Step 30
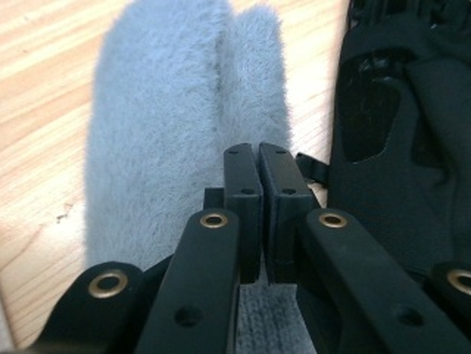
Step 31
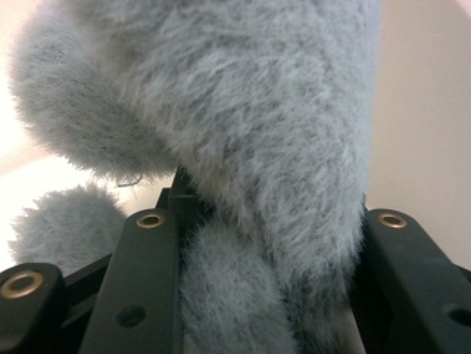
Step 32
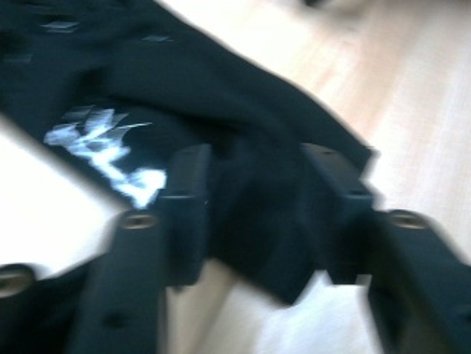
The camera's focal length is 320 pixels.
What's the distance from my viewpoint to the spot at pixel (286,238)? 5 inches
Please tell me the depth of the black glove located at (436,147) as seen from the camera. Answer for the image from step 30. 6 inches
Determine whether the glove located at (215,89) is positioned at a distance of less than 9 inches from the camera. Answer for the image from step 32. yep
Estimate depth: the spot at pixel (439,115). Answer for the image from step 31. 11 inches
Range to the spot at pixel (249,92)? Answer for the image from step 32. 6 inches
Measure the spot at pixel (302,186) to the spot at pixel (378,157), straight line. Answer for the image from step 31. 9 inches
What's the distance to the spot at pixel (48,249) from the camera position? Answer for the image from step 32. 5 inches
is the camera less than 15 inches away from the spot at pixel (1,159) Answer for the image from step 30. yep
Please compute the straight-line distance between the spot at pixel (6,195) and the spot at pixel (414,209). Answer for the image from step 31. 11 inches
